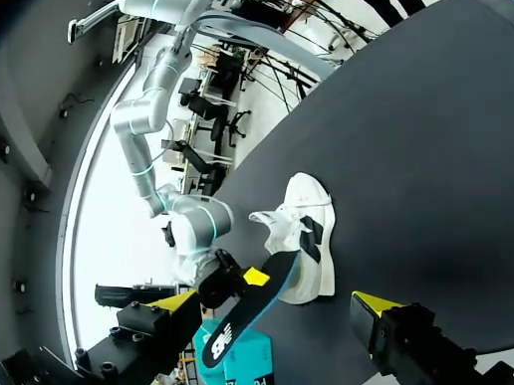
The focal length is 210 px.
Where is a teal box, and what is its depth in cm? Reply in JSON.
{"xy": [241, 382], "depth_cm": 46.4}
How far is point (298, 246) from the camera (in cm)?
39.7
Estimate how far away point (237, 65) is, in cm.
299.2
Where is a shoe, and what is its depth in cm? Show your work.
Pixel: (301, 225)
Opposite edges: (269, 251), (331, 228)
Size in the image = √((331 - 269)² + (251 - 228)²) = 66 px
Actual size ≈ 13.9 cm
Depth = focal length × actual size / size in the image = 210 × 13.9 / 66 = 44.2 cm
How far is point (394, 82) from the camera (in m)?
0.316
